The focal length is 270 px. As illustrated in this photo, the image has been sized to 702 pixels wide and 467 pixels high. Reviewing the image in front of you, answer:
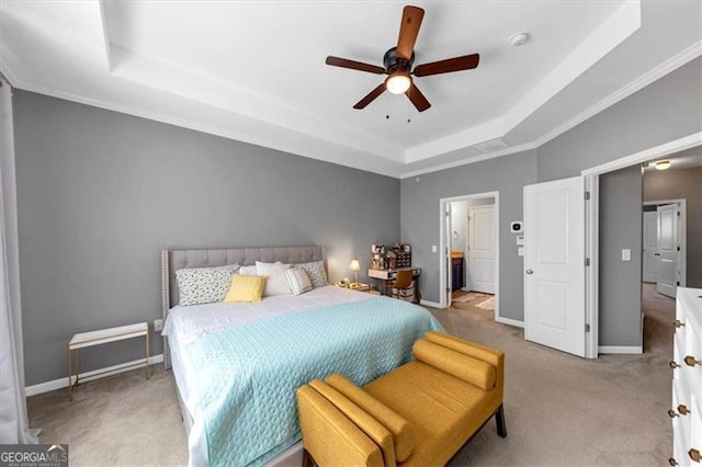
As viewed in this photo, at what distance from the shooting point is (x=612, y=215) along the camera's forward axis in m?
3.20

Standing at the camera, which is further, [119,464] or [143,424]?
[143,424]

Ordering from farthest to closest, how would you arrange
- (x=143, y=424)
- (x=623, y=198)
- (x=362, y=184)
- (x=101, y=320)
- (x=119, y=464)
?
(x=362, y=184), (x=623, y=198), (x=101, y=320), (x=143, y=424), (x=119, y=464)

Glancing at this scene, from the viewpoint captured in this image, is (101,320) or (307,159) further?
(307,159)

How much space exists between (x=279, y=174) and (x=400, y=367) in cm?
303

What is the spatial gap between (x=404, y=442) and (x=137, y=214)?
10.5ft

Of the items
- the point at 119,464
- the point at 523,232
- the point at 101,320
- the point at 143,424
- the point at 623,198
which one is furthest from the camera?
the point at 523,232

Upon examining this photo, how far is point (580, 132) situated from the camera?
3076mm

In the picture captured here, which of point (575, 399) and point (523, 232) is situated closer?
point (575, 399)

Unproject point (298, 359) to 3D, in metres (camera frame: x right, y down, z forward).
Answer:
(-0.32, 0.77, 1.66)

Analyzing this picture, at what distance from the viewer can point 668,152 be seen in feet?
6.93

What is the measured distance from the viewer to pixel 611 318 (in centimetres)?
319

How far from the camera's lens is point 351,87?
111 inches

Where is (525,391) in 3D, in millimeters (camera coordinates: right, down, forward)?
(1572, 1424, 2432)

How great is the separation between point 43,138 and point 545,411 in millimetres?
4908

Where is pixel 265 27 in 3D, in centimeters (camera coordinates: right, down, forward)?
(-64, -155, 203)

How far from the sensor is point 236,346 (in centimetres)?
173

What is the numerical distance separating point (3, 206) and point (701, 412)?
3590 millimetres

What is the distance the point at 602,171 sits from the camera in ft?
9.36

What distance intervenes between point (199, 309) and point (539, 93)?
13.3 feet

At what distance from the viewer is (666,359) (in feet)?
9.71

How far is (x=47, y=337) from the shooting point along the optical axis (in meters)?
2.45

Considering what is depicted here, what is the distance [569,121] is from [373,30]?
103 inches
